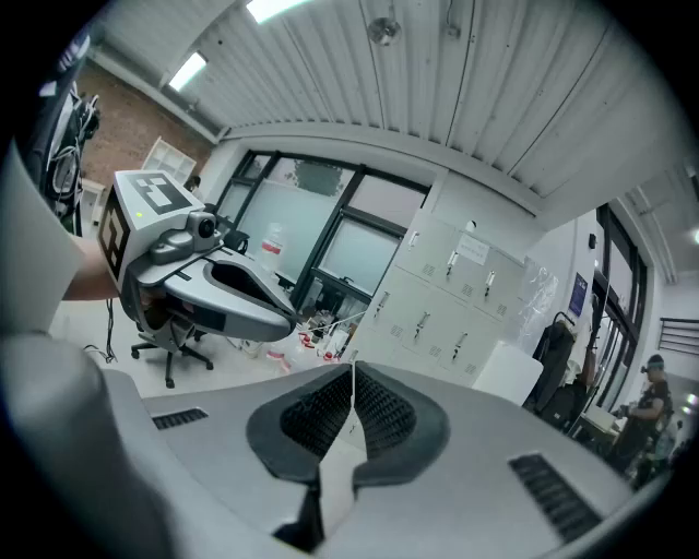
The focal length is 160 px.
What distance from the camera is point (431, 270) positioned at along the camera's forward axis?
103.3cm

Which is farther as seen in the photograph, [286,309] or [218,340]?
[218,340]

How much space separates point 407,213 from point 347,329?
1.538m

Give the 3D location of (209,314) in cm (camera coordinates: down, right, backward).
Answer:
(2.4, -9.9, -9.3)

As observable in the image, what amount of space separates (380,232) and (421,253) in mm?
966

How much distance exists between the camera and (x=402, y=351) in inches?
41.10

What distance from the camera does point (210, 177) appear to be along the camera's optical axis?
2.658 meters

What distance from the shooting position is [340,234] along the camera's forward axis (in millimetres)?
2087

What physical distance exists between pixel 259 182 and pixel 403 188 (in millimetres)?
2522

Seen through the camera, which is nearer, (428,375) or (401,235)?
(428,375)

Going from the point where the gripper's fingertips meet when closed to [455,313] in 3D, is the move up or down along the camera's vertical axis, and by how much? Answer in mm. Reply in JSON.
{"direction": "down", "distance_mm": 170}

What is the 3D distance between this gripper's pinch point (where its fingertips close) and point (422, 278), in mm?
1050

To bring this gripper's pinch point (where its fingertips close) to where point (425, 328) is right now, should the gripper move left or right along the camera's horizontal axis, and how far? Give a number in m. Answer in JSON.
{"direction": "right", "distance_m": 0.487}

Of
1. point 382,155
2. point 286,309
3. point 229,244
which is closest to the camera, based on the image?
point 286,309

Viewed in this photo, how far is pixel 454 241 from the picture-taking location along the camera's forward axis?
1006mm

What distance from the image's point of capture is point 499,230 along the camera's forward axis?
131.4cm

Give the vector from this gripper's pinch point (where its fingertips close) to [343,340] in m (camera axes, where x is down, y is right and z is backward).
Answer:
(0.560, -0.081, -1.523)

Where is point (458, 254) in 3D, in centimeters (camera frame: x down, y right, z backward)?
(-16.6, 70.7, -99.6)

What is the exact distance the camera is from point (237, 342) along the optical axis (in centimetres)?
156.1

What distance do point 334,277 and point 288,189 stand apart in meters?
1.704

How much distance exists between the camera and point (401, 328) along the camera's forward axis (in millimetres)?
1057

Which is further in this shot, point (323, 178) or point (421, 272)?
point (323, 178)

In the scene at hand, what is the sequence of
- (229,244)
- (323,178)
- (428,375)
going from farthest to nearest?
(323,178)
(229,244)
(428,375)

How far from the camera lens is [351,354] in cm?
112.8

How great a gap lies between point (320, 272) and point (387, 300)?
115.9 cm

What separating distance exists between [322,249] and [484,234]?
5.999 feet

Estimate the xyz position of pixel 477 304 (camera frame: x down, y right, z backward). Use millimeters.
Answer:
(161, 829, -941)
